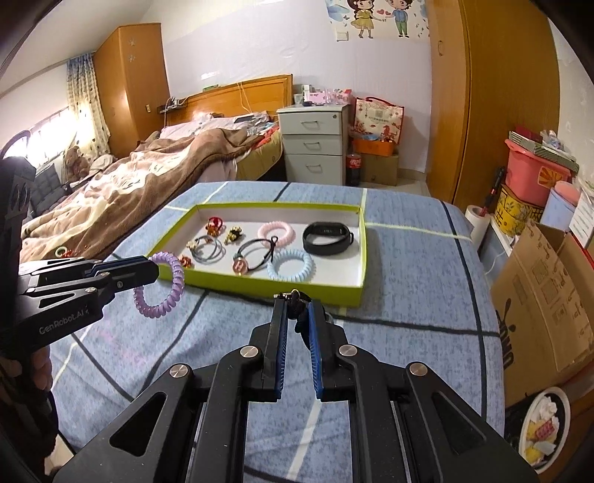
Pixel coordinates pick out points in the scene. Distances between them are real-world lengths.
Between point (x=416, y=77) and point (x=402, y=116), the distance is 37.9 cm.
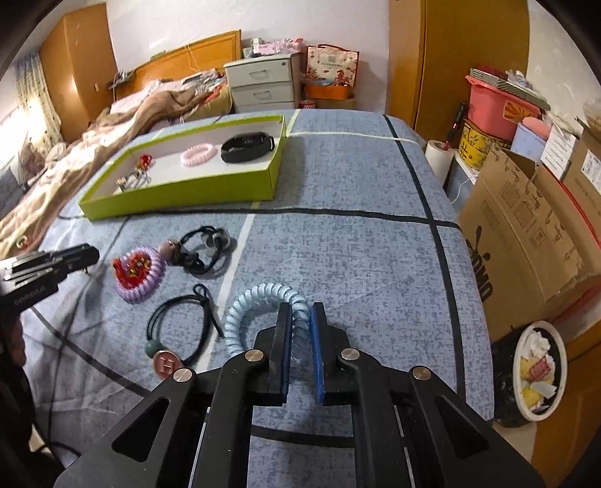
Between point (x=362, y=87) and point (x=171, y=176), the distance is 169.7 cm.
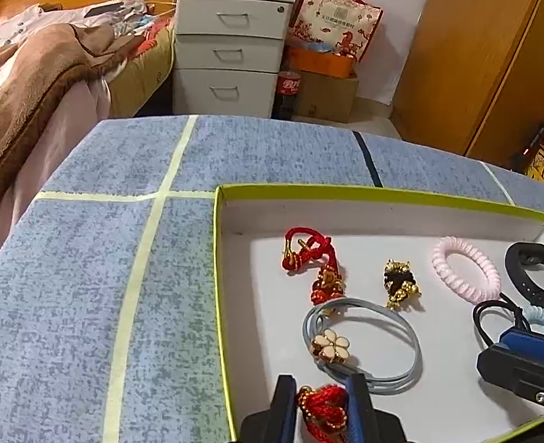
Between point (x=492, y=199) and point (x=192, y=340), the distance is 29.2 cm.
